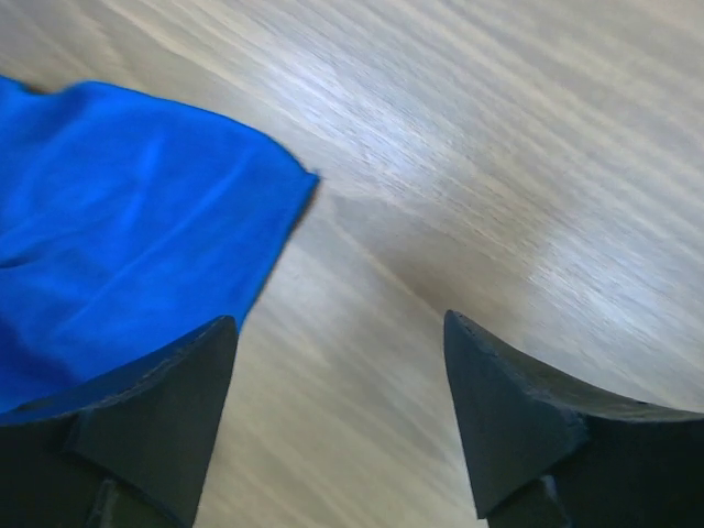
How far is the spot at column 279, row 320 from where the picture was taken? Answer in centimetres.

roughly 22.7 cm

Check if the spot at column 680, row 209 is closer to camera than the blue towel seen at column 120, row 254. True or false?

true

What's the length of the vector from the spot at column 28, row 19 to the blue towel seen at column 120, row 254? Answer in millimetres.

roughly 144 mm

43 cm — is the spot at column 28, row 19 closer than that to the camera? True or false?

true

